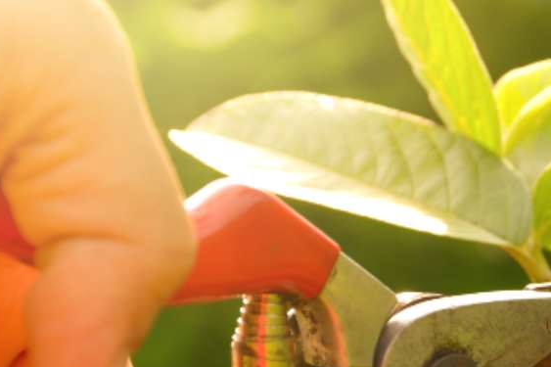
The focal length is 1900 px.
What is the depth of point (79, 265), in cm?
32.2
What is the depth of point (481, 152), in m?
0.40
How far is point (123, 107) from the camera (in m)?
0.33
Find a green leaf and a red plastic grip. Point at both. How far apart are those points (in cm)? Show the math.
Green leaf: pixel (364, 164), depth ≈ 38.6 cm
Red plastic grip: pixel (253, 246), depth ≈ 36.3 cm
Difference in the image plane ≈ 2.6 cm
Depth difference = 38.6 - 36.3 = 2.3 cm
Distance = √(difference in the image plane² + depth difference²) = √(2.6² + 2.3²) = 3.5 cm
